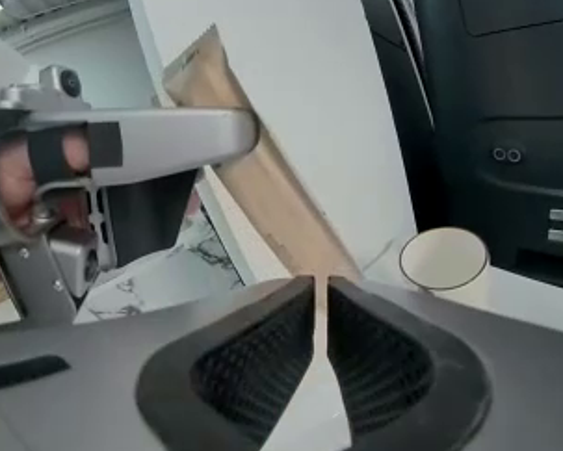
- Which object lies further away from the lens, the wrapper near 277,186 or the cup near 443,260?
- The cup is further away.
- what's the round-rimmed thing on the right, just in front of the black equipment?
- a white cup with a dark rim
- how far away is the wrapper near 277,186 from the dark machine near 560,12
- It comes to 397 millimeters.
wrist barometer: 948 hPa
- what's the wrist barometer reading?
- The wrist barometer reads 948 hPa.
- which of the dark machine near 560,12 and the surface at 277,158 does the camera see from farther away
- Probably the dark machine near 560,12.
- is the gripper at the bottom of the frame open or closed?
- It's almost closed, with just a narrow gap between the fingertips.
- Please identify which of the surface at 119,349 and the surface at 262,193 is nearest the camera.
- The nearer one is the surface at 119,349.
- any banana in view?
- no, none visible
